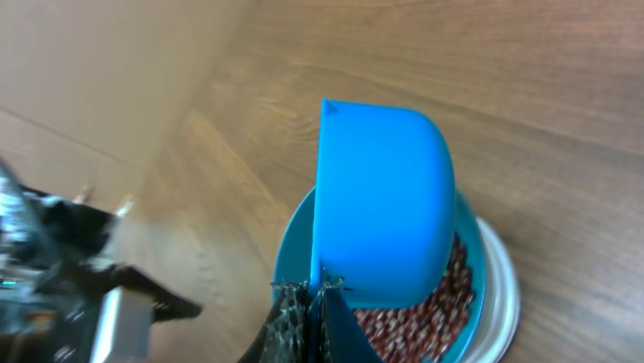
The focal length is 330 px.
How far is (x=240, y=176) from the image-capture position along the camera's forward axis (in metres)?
0.577

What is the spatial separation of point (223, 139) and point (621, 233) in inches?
24.91

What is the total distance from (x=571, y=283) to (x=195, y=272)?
51.1cm

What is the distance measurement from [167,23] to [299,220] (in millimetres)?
814

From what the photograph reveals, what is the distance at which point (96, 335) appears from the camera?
16.6 cm

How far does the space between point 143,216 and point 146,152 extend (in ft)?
0.692

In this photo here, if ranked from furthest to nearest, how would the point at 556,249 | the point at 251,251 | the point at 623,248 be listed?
1. the point at 251,251
2. the point at 556,249
3. the point at 623,248

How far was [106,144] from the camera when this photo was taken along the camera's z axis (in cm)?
87.7

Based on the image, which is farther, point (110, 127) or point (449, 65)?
point (110, 127)

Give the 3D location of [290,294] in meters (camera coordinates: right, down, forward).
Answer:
(-0.008, 0.028, 0.081)

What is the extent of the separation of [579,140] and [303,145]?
0.329 m

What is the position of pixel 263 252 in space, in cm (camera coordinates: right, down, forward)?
(-8.0, 9.8, 45.4)

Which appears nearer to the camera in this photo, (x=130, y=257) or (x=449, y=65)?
(x=449, y=65)

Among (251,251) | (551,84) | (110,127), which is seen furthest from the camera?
(110,127)

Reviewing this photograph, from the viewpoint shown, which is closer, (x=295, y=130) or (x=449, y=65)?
(x=449, y=65)

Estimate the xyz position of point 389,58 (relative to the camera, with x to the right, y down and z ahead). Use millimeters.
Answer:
(91, -167, 445)

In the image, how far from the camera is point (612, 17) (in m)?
0.277

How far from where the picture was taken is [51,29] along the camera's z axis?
734 mm

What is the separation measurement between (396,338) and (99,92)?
0.920 metres

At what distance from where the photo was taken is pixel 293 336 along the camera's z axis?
2.47 inches

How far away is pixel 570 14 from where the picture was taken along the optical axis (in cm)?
30.2

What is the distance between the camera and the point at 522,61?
31.5cm

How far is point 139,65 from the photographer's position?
0.848 m
